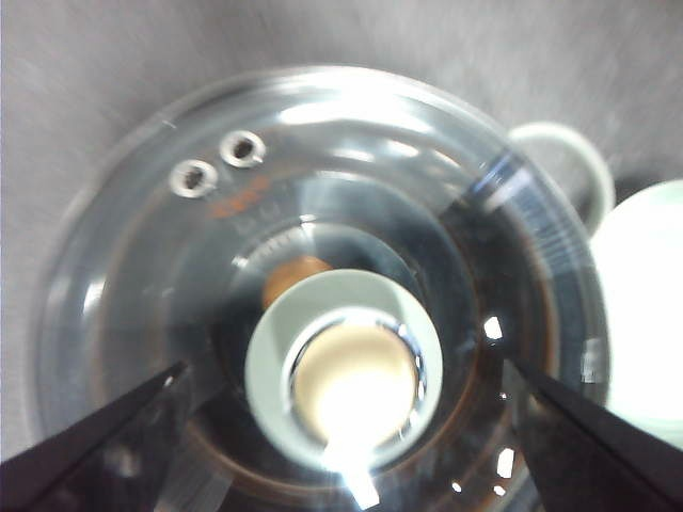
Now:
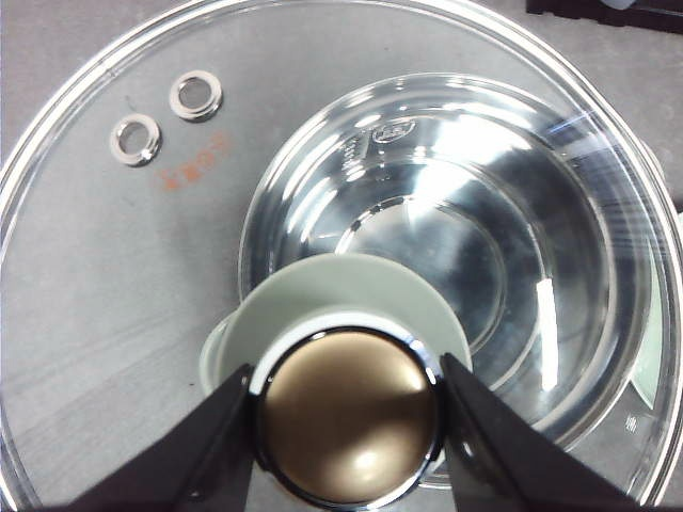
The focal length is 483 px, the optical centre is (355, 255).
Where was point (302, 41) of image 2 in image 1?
[146, 15]
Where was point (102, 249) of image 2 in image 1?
out of view
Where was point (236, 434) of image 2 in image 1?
on the gripper
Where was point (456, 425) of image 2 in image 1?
on the gripper
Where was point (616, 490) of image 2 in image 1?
on the gripper
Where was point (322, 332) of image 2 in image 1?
moved
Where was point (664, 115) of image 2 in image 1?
[605, 73]
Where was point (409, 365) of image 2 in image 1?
moved
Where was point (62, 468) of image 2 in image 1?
out of view
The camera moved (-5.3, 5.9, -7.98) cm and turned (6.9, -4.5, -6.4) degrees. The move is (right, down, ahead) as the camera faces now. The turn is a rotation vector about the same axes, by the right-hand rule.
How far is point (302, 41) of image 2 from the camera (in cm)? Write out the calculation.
Same point in image 1: (146, 15)
Lens distortion: small
Without the rotation = (146, 15) rotated by (-6.9, 4.5, 6.4) degrees = (221, 71)
Parallax in x = 221 - 302 = -81 px
Pixels from centre = 221 - 355 = -134 px
Depth = (focal length * move right - pixels from centre * move ahead) / parallax = (483 * (-5.3) - (-134) * (-7.98)) / (-81) = (-2559.9 - 1069.32) / (-81) = -3629.22 / (-81) = 44.8 cm
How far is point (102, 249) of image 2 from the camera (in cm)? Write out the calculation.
Same point in image 1: out of view, so can't triangulate
Depth: about 41.5 cm
